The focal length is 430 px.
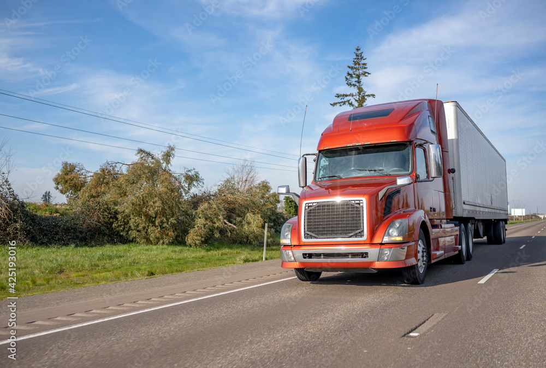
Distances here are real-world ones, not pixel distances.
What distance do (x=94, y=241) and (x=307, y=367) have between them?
20.1 m

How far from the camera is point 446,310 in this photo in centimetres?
617

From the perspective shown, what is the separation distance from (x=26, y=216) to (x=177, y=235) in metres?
6.93

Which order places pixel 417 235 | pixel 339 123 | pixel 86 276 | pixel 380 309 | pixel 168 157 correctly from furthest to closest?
pixel 168 157
pixel 86 276
pixel 339 123
pixel 417 235
pixel 380 309

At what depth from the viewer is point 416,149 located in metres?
9.26

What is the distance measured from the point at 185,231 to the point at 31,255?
7.75 meters

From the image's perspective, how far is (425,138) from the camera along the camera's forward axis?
33.1 feet

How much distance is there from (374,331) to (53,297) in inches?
263

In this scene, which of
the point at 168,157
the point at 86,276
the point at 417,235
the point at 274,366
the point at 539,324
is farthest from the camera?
the point at 168,157

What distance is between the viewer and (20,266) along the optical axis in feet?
45.4

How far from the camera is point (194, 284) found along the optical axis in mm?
9938

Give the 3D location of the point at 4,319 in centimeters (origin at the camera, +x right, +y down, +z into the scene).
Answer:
(-411, 207, 650)

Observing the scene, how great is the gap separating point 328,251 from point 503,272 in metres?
5.26

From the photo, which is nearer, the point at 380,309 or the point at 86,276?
the point at 380,309

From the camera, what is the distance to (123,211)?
72.1ft

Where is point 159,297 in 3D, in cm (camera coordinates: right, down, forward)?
(-217, 217, 816)

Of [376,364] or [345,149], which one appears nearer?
[376,364]

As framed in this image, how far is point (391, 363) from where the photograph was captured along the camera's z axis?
4012 millimetres

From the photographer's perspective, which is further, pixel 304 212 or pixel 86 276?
pixel 86 276

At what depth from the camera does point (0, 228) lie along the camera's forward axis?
17.8 meters

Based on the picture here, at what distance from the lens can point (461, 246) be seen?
12.4 m

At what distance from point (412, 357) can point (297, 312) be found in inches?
92.7

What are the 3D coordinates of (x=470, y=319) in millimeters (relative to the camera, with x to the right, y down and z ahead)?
(2636, 1796, 5668)
